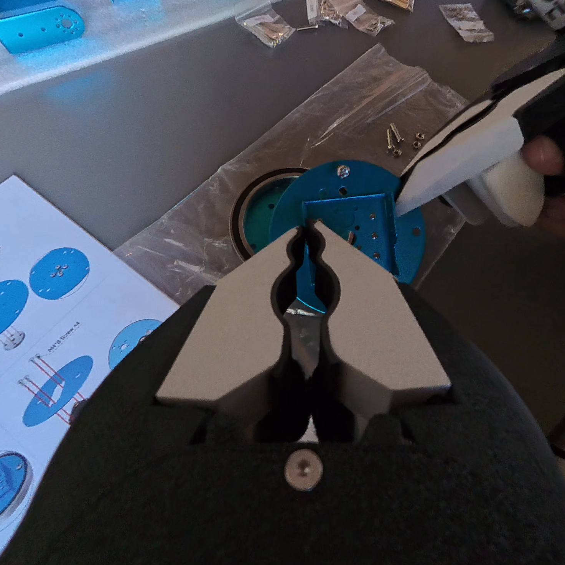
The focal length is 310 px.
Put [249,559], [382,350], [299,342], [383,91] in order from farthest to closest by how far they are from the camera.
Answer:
[383,91] → [299,342] → [382,350] → [249,559]

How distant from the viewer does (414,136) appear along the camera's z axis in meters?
0.256

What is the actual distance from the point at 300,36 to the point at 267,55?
0.044 m

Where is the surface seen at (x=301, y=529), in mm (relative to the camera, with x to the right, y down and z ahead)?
(3, 34, 47)

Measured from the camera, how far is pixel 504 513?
0.149 ft

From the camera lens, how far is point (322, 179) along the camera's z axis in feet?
0.493

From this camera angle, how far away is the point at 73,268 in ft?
0.728

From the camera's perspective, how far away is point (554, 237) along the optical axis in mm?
230

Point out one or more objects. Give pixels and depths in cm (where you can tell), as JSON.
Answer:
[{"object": "white foam sheet", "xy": [61, 46], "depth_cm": 27.1}, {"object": "blue disc", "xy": [344, 182], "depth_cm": 14.9}, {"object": "blue U-shaped bracket", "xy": [356, 217], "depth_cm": 14.8}, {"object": "grey table", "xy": [141, 126], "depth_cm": 25.5}, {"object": "clear plastic bag", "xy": [360, 102]}, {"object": "printed instruction sheet", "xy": [22, 325], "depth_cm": 21.2}]

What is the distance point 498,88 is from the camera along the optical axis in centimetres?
16.5

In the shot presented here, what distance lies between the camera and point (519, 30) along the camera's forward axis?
0.971 ft

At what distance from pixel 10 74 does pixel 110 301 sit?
0.717 feet

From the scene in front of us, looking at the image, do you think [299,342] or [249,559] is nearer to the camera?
[249,559]

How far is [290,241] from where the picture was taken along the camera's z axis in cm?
11.7

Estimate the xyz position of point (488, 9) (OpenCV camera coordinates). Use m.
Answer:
(0.238, -0.315, 0.305)

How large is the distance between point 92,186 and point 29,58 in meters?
0.141

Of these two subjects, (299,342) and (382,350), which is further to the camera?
(299,342)

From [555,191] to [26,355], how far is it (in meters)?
0.316
